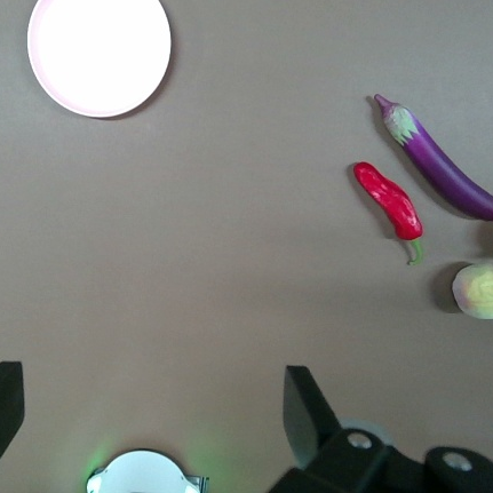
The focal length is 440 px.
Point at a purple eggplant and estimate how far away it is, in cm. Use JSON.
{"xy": [461, 192], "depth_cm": 61.4}
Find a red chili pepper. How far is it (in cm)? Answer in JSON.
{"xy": [386, 192], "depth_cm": 62.0}
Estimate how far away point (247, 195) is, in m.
0.657
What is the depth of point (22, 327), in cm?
70.3
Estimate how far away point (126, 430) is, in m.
0.728
